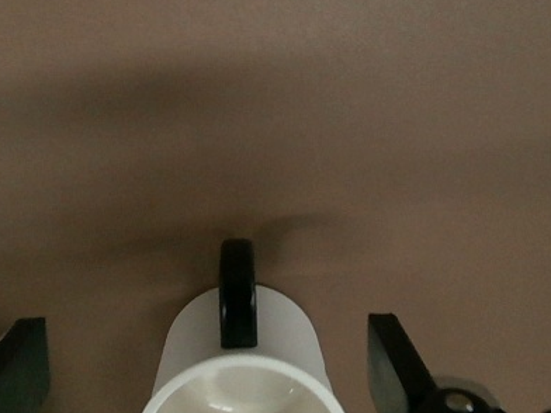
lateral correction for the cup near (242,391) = right
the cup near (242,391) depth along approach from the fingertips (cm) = 13.8
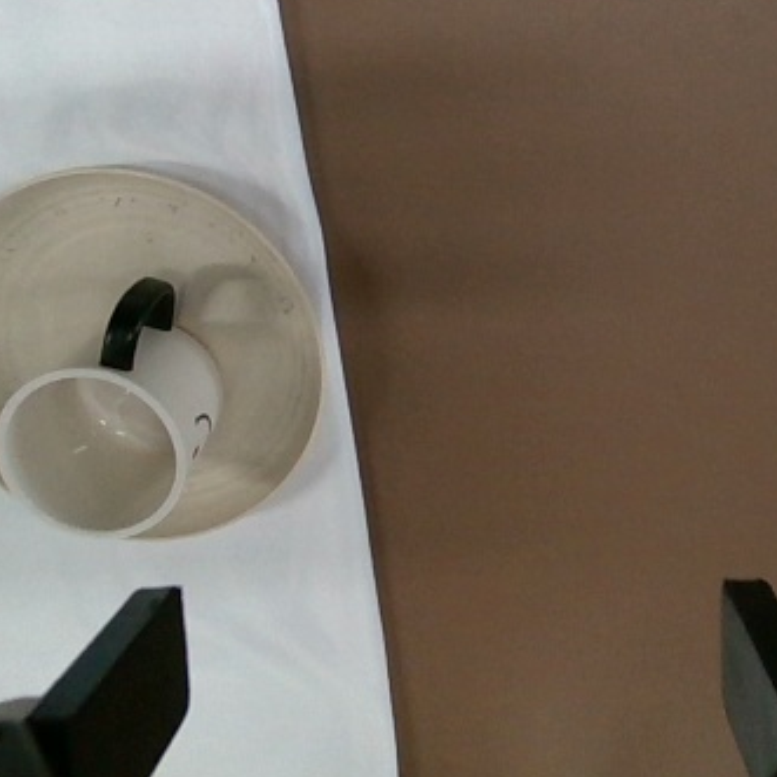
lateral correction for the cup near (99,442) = left
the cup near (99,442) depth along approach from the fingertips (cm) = 36.8
